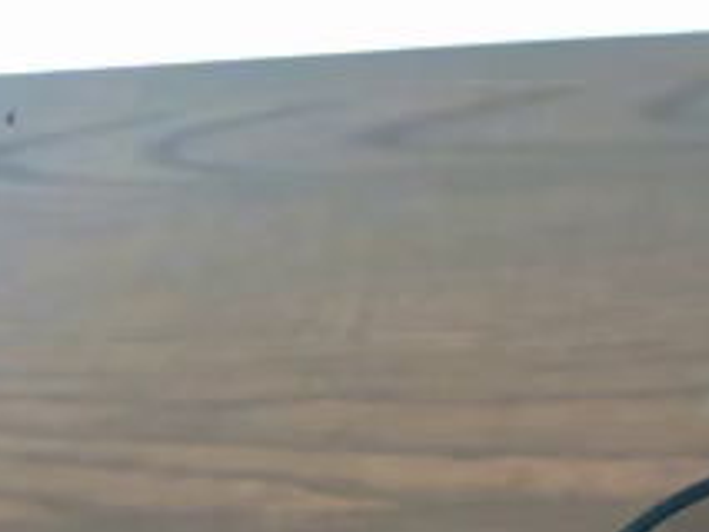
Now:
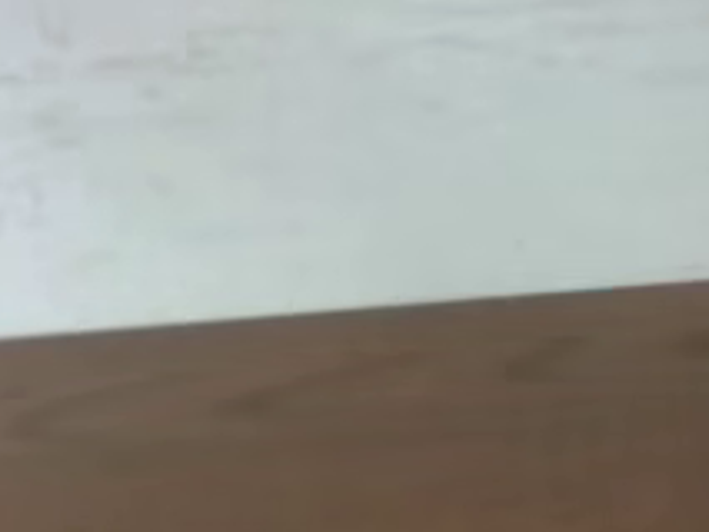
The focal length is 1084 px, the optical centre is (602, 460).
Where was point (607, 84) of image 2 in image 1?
out of view
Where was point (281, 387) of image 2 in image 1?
[417, 120]
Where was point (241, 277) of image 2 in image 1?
[372, 2]
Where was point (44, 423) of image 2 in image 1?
[183, 150]
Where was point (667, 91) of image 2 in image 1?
out of view
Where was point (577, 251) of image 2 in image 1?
out of view
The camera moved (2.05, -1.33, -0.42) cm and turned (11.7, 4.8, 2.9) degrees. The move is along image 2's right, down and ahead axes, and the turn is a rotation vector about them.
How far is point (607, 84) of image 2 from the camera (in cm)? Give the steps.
Same point in image 1: out of view, so can't triangulate
Depth by eye ≈ 54.9 cm
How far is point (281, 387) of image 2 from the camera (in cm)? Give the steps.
Same point in image 1: (417, 120)
Lens distortion: small
Corrected for the turn = (417, 120) rotated by (-11.7, -4.8, -2.9) degrees = (320, 359)
Shift in x = 320 - 281 = 39 px
Pixels from centre = 320 - 602 = -282 px
Depth = (focal length · move right - pixels from centre · move ahead) / shift = (1084 · 2.05 - (-282) · (-0.42)) / 39 = (2222.2 - 118.44) / 39 = 2103.76 / 39 = 53.9 cm
